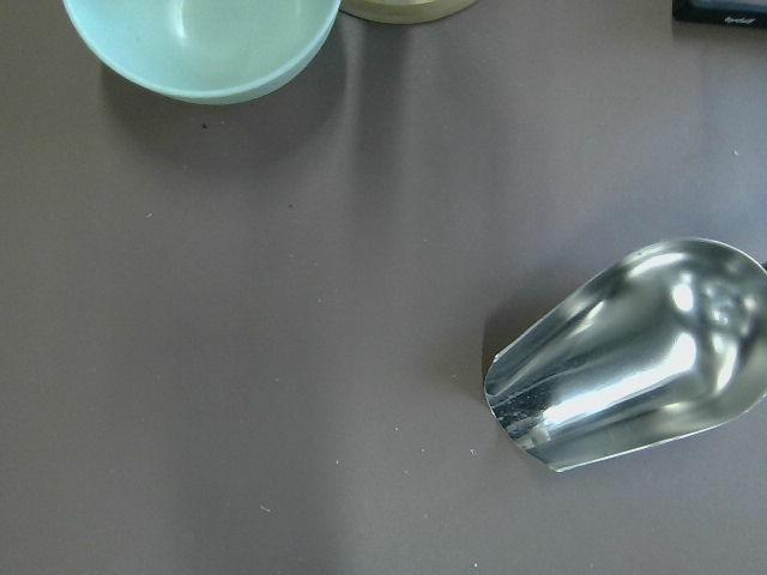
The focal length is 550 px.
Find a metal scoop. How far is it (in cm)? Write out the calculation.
Position in the image: (648, 358)
Endpoints: (606, 270), (659, 443)
Apparent size = sqrt((659 - 606)^2 + (443 - 270)^2) = 181 px
Real size: about 9.6 cm
Distance from the camera = focal length * real size / apparent size = 550 * 9.6 / 181 = 29.2 cm
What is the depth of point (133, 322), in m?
0.31
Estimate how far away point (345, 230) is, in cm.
31.1
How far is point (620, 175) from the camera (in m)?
0.31
